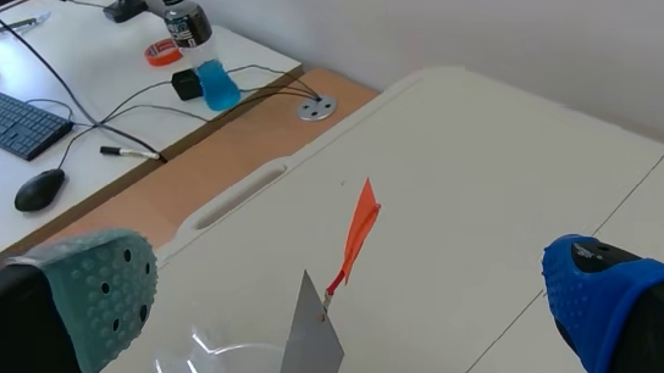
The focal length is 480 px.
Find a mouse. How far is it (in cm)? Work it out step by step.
Location: (38, 193)
Edges: (20, 210), (61, 169)
Size in the image = sqrt((61 - 20)^2 + (210 - 169)^2) = 58 px
True size ≈ 10.1 cm
Depth = focal length * true size / size in the image = 480 * 10.1 / 58 = 83.6 cm
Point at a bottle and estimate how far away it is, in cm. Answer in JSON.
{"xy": [187, 22], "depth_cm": 82.3}
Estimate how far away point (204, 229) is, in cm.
42.6
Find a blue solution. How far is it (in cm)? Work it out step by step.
Location: (220, 90)
Edges: (203, 94), (229, 77)
Size in the image = sqrt((229 - 203)^2 + (94 - 77)^2) = 31 px
True size ≈ 6.1 cm
Depth = focal length * true size / size in the image = 480 * 6.1 / 31 = 94.5 cm
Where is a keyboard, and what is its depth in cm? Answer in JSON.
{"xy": [27, 129], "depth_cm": 99.9}
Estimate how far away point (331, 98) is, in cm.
94.6
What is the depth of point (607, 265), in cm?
9.3
